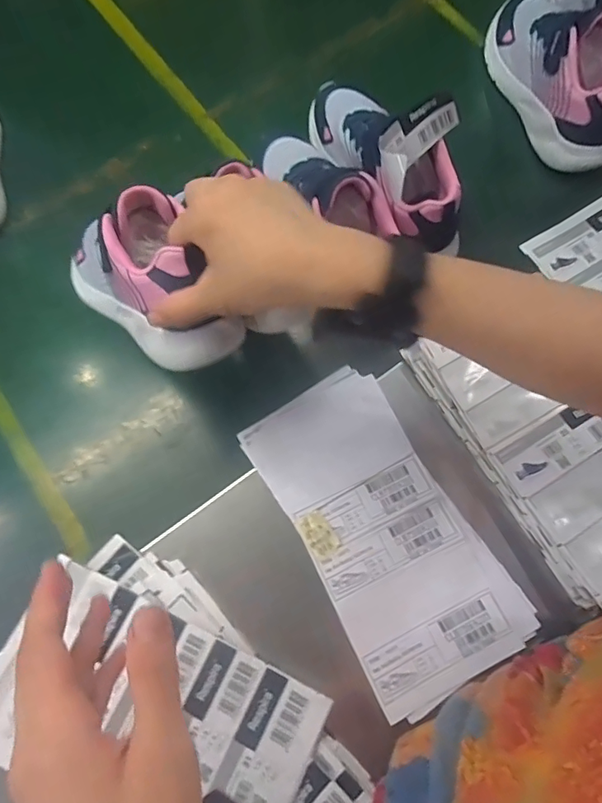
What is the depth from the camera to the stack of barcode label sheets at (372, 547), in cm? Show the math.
Edges: (293, 400), (473, 678)
Real size across the view ≈ 28.4 cm
Apparent size = √((473 - 293)² + (678 - 400)²) = 331 px
Focal length ≈ 490 px
Depth = focal length · real size / apparent size = 490 · 28.4 / 331 = 42.0 cm
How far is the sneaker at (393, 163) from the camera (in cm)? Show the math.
Edges: (437, 94), (437, 253)
Real size across the view ≈ 15.9 cm
Apparent size = 253 - 94 = 159 px
Depth = focal length · real size / apparent size = 490 · 15.9 / 159 = 49.0 cm
